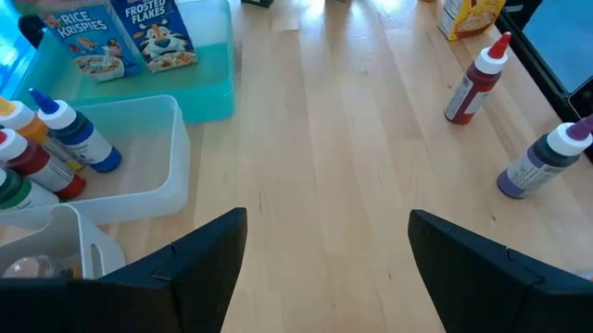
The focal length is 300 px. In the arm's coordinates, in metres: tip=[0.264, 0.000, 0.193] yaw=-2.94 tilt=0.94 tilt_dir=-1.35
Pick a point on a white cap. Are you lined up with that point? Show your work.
White cap: at (13, 146)
Spot straight below the gripper: (316, 311)
Offset right in the image ≈ -0.276 m
Offset up in the image ≈ 0.124 m
Image right, in the arm's axes = (cos(yaw), sin(yaw)) = (cos(-2.94), sin(-2.94)) = (-0.980, -0.200)
Image up, in the arm's axes = (-sin(yaw), cos(yaw)) = (0.200, -0.980)
Move = offset right × image right + offset up × image up = -0.276 × (-0.980, -0.200) + 0.124 × (0.200, -0.980) = (0.295, -0.066) m
New position = tip + move = (0.264, 0.000) + (0.295, -0.066) = (0.559, -0.066) m
Distance to move = √(0.295² + (-0.066)²) = 0.302 m
Lined up (within 0.02 m)? 0.302 ≥ 0.02, so no
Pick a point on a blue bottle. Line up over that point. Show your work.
Blue bottle: at (72, 129)
Spot straight below the gripper: (316, 311)
Offset right in the image ≈ -0.244 m
Offset up in the image ≈ 0.156 m
Image right, in the arm's axes = (cos(yaw), sin(yaw)) = (cos(-2.94), sin(-2.94)) = (-0.980, -0.200)
Image up, in the arm's axes = (-sin(yaw), cos(yaw)) = (0.200, -0.980)
Move = offset right × image right + offset up × image up = -0.244 × (-0.980, -0.200) + 0.156 × (0.200, -0.980) = (0.270, -0.104) m
New position = tip + move = (0.264, 0.000) + (0.270, -0.104) = (0.534, -0.104) m
Distance to move = √(0.270² + (-0.104)²) = 0.289 m
Lined up before moving (within 0.02 m)? 0.289 ≥ 0.02, so no
